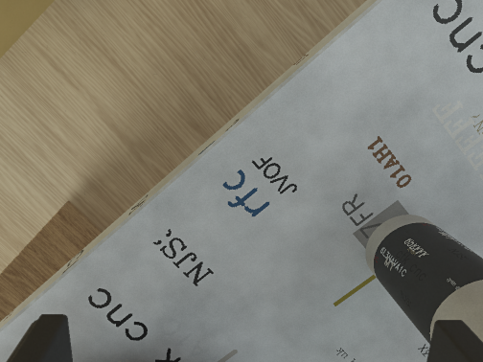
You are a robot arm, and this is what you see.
left/right distance from the fingertips to the bottle
(in cm) Just the number. Count right as positive. 11.5
Okay so which is closer to the fingers, the point at (400, 301) or the point at (119, 317)? point at (400, 301)
Which way, and how far, should the hand shift sideways to be centered on the point at (213, 199) in cm? Just the number. Use signs: + is right. -0.8
Distance from the jaw tips to the bottle along the approach axis in cm? Just the number. 10.9
Determine if the end effector, advanced 8cm along its pointing direction, would still be short of the point at (213, 199). yes
